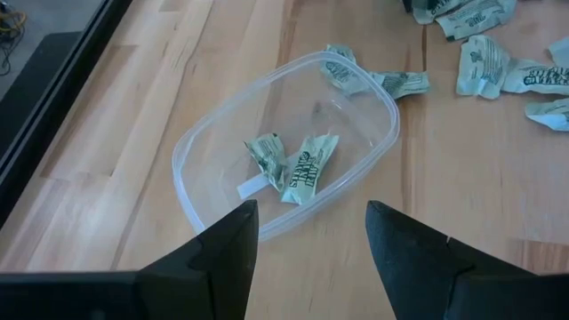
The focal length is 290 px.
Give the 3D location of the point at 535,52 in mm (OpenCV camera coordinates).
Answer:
(189, -84, 217)

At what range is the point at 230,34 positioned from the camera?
1.000 ft

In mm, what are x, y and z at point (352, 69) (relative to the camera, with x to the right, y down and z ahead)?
(45, -63, 195)

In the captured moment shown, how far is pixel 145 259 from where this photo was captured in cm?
21.9

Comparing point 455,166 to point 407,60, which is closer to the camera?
point 455,166

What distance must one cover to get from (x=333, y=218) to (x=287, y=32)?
19.2 centimetres

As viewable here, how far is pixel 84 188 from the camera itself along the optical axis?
0.26 m

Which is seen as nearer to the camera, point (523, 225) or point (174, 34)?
point (523, 225)

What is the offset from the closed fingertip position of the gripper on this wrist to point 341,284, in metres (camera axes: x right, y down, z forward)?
(0.025, 0.058, 0.072)

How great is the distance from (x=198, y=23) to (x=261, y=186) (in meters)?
0.22

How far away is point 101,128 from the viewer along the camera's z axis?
28.9 centimetres

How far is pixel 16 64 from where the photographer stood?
1.94 metres

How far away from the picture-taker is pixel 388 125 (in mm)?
219

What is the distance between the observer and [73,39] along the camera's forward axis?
1.89 meters

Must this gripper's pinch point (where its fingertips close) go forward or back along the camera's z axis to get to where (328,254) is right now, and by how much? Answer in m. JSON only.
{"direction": "forward", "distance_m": 0.081}

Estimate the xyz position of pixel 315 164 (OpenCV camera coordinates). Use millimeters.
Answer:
(20, 1, 206)

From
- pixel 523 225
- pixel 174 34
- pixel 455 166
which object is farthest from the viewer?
pixel 174 34

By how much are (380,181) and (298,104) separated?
0.10 metres

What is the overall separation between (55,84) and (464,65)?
1.315 feet

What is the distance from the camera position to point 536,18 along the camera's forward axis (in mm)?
229

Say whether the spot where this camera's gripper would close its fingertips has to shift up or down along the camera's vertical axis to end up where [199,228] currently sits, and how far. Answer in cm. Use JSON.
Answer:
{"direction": "down", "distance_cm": 2.0}

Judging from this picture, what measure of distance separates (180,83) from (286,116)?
0.12 metres

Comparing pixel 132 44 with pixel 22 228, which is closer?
pixel 22 228

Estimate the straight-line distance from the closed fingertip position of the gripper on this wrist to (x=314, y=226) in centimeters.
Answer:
9.5

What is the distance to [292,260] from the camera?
0.639 feet

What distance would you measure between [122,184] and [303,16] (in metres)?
0.24

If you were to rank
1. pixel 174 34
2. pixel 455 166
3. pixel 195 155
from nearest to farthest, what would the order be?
pixel 455 166 → pixel 195 155 → pixel 174 34
